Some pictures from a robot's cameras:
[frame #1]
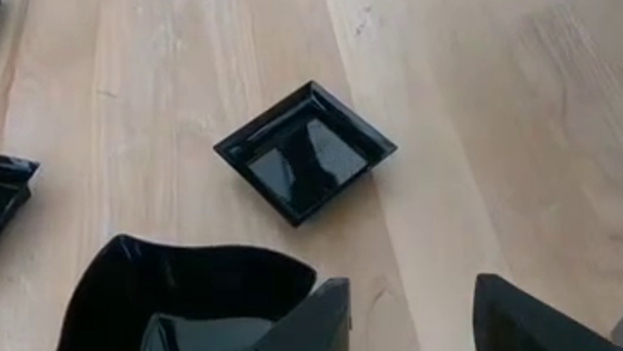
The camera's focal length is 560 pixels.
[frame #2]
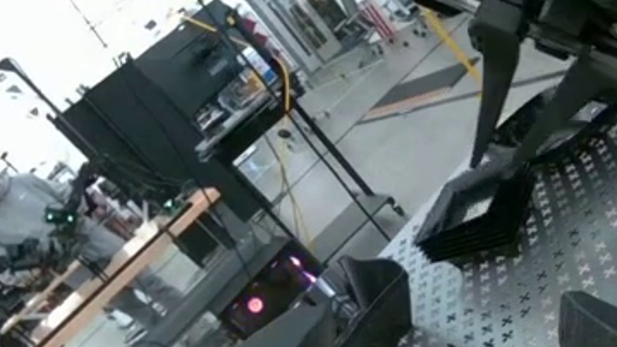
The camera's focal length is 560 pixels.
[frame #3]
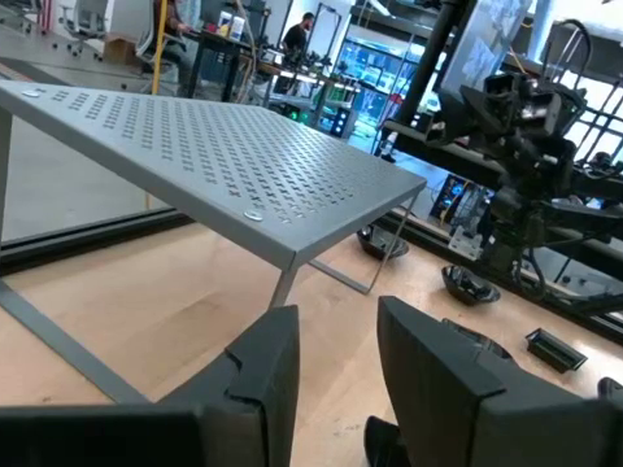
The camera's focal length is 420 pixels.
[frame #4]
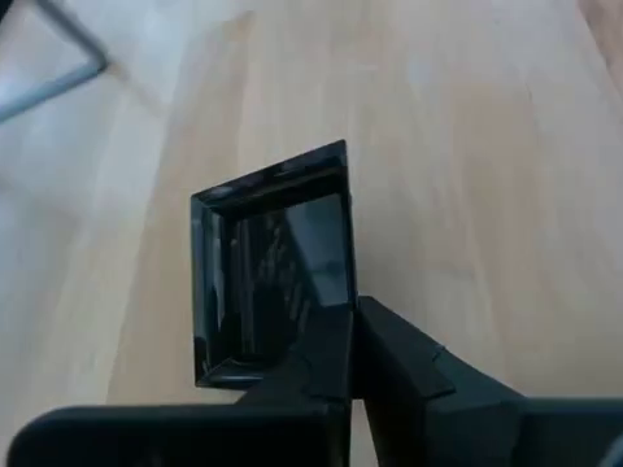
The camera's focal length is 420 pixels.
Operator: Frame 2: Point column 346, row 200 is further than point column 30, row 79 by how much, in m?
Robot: 0.517
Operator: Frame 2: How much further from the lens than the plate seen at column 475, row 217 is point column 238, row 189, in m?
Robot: 2.682
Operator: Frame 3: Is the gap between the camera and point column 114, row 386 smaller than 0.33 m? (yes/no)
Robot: yes
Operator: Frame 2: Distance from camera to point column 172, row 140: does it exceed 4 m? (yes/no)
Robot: no
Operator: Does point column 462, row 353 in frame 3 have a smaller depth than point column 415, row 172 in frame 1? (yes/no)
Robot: yes
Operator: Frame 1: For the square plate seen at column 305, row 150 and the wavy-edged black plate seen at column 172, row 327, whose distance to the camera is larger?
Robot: square plate
